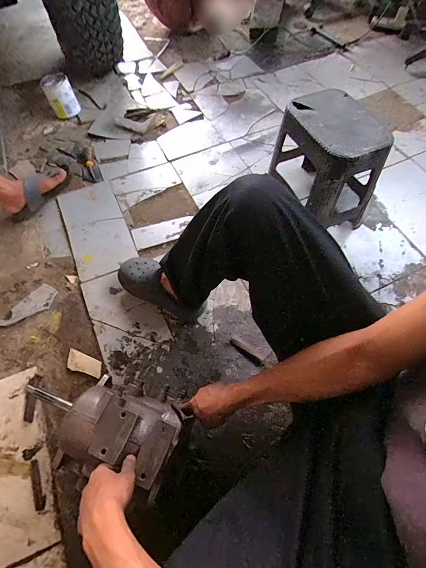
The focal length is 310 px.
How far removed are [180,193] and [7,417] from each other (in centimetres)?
83.6

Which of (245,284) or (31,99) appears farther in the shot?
(31,99)

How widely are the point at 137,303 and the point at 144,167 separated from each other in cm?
56.3

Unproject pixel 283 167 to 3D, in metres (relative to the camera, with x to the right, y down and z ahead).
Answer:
(0.253, -0.414, 1.112)

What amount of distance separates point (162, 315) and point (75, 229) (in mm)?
447

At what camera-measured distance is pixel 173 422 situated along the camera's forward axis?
0.593 metres

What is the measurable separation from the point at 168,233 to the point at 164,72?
38.63 inches

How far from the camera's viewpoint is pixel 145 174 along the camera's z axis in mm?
1168

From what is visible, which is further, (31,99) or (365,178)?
(31,99)

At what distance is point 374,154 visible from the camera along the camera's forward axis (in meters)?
0.762

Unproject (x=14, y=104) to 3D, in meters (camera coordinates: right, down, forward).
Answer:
(-0.868, -0.780, 1.371)

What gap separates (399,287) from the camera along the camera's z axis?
899 mm

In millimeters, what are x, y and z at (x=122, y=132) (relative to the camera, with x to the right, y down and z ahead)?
(-369, -615, 1270)

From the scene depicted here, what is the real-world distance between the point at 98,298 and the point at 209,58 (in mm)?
1393

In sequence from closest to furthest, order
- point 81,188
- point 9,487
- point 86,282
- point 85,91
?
point 9,487 < point 86,282 < point 81,188 < point 85,91

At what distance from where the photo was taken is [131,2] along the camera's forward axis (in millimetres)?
1885

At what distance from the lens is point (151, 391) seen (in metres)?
0.772

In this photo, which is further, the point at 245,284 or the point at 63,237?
the point at 63,237

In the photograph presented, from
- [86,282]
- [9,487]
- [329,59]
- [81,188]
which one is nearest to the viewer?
[9,487]

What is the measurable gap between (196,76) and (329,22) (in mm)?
886

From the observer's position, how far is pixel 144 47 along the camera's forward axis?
158.0 cm

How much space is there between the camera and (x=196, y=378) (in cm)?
79.3

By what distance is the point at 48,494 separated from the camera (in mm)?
681
